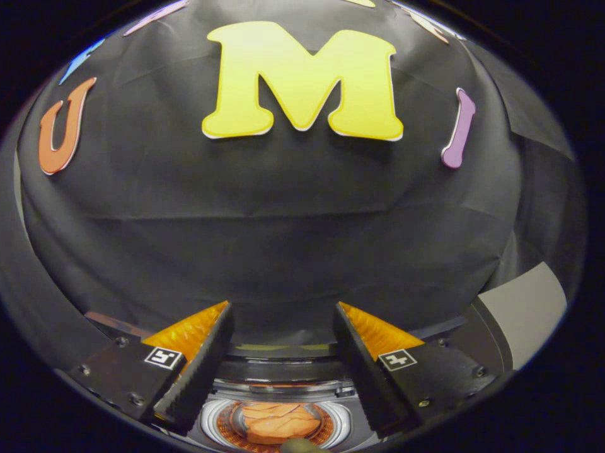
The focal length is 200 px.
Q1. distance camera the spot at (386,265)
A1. about 533 millimetres

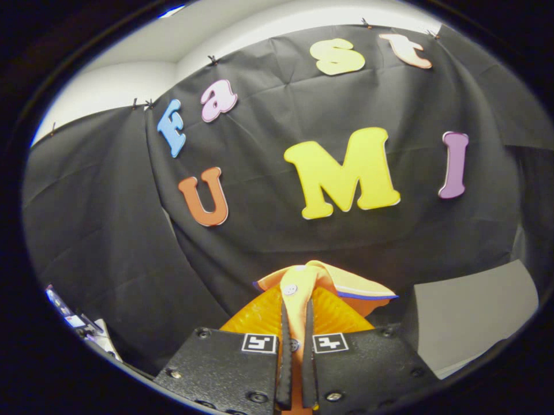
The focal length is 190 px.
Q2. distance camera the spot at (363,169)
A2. about 556 millimetres

